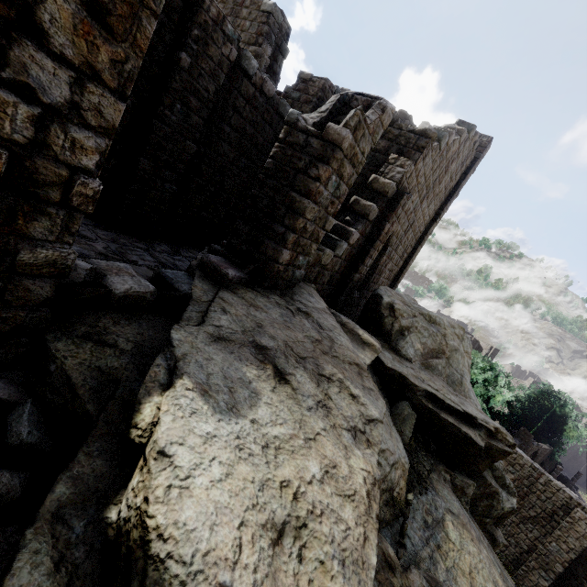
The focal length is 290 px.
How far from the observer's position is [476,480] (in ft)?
32.1

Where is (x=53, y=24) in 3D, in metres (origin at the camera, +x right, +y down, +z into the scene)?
(-1.53, -1.71, 1.87)

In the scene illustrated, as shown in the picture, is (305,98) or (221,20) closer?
(221,20)

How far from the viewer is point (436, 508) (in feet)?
21.1

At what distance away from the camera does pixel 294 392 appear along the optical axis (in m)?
3.48

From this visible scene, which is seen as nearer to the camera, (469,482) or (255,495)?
(255,495)

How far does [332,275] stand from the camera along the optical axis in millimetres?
9422

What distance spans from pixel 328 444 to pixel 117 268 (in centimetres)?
356

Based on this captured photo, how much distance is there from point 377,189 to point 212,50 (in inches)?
230

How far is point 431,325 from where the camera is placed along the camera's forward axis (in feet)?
38.5

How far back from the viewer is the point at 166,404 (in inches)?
93.4

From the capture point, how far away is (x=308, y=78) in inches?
450

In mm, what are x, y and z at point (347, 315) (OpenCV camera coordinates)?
(2608, 1048, 14266)

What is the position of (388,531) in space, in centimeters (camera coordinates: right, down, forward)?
(168, 422, 521)

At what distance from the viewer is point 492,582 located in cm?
540

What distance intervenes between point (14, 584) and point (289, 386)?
2459mm

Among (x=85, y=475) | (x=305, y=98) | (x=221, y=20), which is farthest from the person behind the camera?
(x=305, y=98)

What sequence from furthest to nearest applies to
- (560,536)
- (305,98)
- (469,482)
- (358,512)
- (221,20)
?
(560,536) → (305,98) → (469,482) → (221,20) → (358,512)

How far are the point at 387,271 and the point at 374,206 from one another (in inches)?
313

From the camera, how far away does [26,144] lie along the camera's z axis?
2.07 m

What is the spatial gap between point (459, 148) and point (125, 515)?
660 inches

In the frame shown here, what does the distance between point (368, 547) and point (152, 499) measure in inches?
67.4

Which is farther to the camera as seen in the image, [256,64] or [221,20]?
[256,64]
